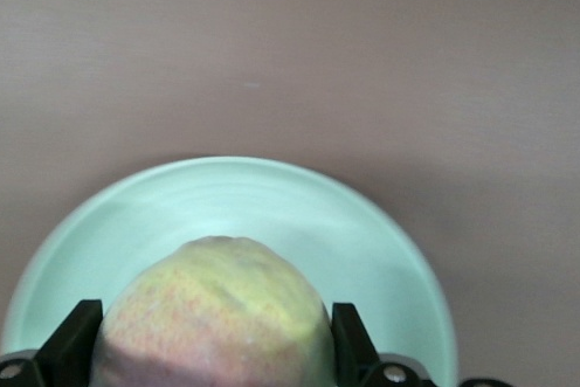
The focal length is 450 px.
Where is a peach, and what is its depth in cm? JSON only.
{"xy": [215, 343], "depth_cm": 11.6}
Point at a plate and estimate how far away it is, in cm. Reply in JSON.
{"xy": [337, 237], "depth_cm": 24.0}
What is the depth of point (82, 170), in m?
0.246
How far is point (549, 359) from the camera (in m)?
0.247
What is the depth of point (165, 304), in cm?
12.3
